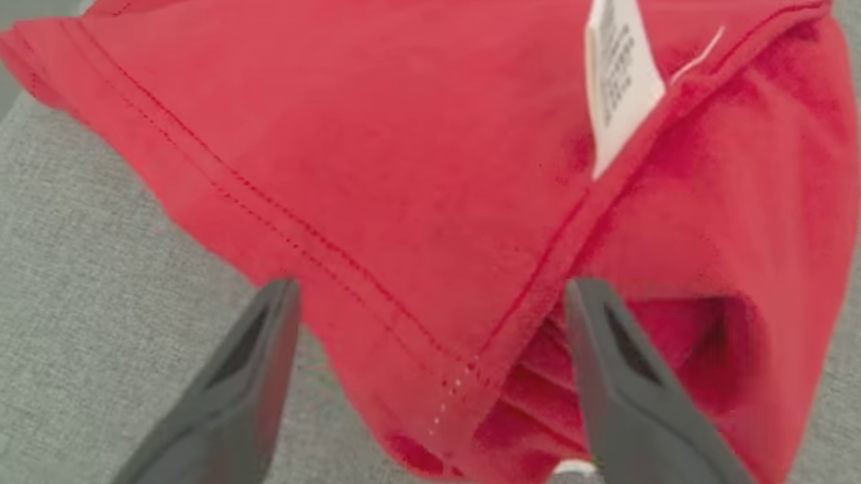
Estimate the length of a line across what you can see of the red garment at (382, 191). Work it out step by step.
Real size ≈ 17.1 cm
Endpoints: (117, 151), (849, 263)
Apparent size = sqrt((849 - 117)^2 + (263 - 151)^2) = 741 px
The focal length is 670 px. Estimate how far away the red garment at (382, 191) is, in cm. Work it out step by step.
Depth = focal length * real size / apparent size = 670 * 17.1 / 741 = 15.5 cm
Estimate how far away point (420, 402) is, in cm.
11.7
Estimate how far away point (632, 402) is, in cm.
7.5
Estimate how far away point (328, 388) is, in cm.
17.7
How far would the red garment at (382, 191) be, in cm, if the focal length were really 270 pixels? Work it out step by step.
Depth = focal length * real size / apparent size = 270 * 17.1 / 741 = 6.2 cm
